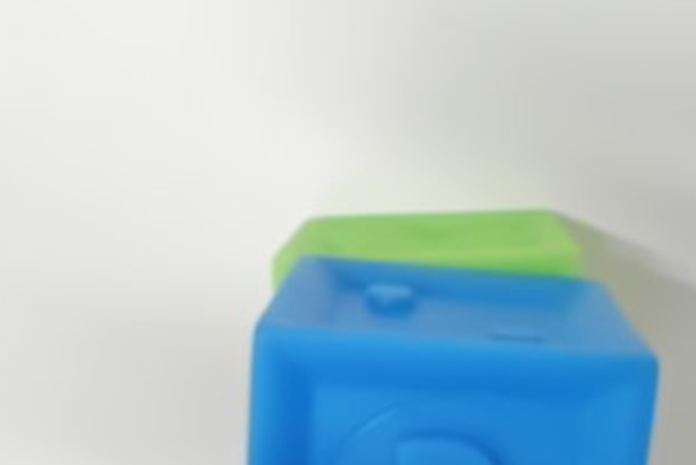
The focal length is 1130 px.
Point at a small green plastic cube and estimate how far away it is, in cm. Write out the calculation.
Location: (519, 241)
Edge pixels: (280, 250), (572, 242)
Size in the image = sqrt((572 - 280)**2 + (250 - 242)**2) = 292 px
Real size ~ 5.6 cm
Depth = focal length * real size / size in the image = 1130 * 5.6 / 292 = 21.7 cm
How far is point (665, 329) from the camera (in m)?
0.251
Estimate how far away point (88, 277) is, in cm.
24.8
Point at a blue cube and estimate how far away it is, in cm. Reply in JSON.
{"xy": [450, 430], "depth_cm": 15.1}
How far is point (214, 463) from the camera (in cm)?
26.0
